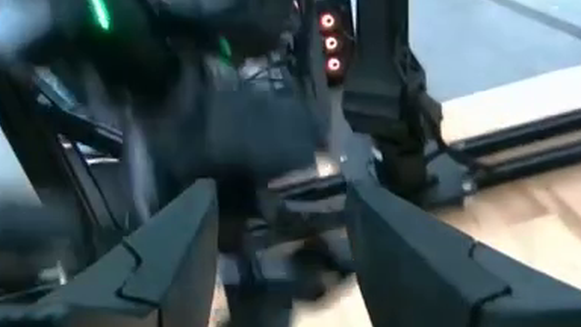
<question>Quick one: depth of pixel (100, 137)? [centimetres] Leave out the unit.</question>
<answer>45.3</answer>
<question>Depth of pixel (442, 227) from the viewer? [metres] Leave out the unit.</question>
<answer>0.085</answer>
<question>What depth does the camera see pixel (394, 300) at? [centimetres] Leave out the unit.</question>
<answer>8.7</answer>
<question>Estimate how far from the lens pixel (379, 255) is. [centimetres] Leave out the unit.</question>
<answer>9.2</answer>
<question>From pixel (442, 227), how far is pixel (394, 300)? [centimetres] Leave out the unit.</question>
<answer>1.5</answer>
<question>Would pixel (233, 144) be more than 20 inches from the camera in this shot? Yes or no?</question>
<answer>no</answer>
